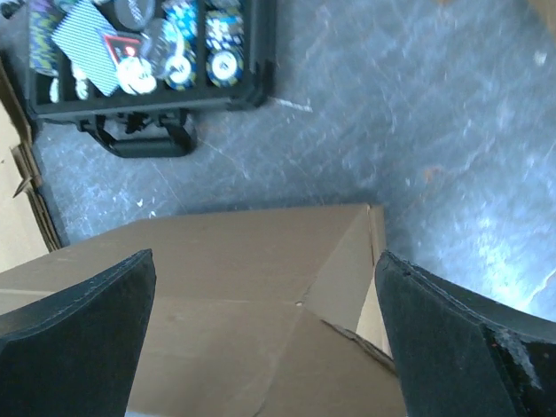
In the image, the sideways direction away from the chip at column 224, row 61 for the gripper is right.
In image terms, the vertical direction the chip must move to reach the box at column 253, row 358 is down.
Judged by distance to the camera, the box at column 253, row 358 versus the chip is closer.
